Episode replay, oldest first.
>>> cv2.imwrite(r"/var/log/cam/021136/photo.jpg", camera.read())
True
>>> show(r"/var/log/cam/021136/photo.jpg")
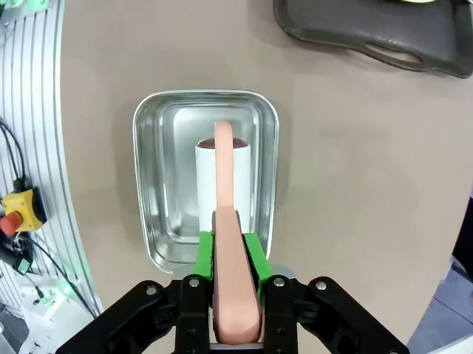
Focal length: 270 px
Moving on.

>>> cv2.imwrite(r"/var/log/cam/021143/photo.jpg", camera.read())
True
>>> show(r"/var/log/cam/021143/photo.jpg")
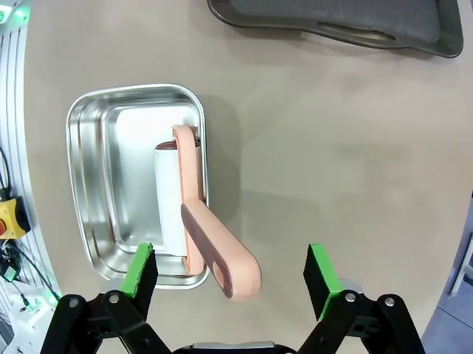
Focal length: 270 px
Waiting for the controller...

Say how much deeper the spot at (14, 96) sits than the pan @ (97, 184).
~0.126 m.

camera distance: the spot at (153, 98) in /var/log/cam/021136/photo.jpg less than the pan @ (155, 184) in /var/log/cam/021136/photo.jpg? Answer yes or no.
Yes.

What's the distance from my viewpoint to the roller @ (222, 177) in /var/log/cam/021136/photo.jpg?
~0.167 m.

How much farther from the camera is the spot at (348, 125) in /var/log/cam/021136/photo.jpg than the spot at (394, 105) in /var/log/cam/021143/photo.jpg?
0.038 m.

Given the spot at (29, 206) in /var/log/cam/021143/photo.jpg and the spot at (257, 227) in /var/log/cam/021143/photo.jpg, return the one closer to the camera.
The spot at (257, 227) in /var/log/cam/021143/photo.jpg.

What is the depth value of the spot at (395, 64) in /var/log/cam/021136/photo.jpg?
~0.227 m.

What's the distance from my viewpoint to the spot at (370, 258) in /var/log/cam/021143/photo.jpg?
~0.290 m.

